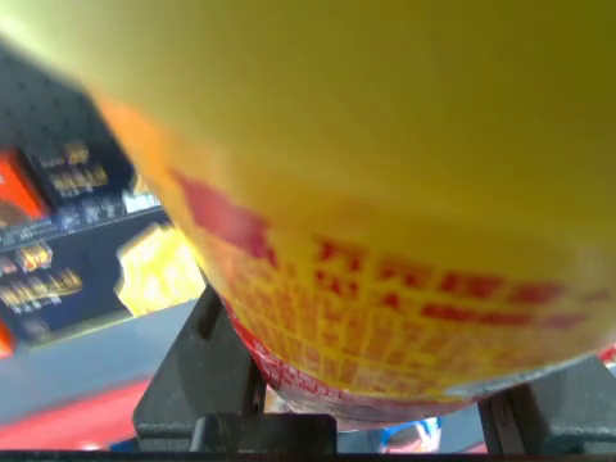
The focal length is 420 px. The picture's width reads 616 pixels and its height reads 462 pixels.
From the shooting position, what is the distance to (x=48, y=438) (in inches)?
12.78

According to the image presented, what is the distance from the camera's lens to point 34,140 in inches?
18.91

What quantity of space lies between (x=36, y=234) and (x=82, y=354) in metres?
0.11

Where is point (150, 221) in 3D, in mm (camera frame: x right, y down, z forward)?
(-125, -8, 343)

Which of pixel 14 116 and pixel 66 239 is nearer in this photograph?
pixel 66 239

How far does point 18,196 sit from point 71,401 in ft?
0.82

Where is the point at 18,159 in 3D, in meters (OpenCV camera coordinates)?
(-0.305, -0.075, 0.460)

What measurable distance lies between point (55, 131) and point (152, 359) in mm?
299

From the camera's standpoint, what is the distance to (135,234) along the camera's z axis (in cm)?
34.4

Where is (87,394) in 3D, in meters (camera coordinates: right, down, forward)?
(-0.169, 0.126, 0.332)

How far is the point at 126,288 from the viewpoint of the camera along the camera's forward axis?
366mm

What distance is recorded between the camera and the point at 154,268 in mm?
366

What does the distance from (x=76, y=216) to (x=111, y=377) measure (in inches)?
5.11

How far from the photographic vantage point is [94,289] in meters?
0.36

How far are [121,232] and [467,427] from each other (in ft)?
2.02

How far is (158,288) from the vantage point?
0.38 m

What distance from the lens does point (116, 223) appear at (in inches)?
13.17

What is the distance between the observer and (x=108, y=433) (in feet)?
1.10

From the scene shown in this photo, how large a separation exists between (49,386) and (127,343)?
6.2cm
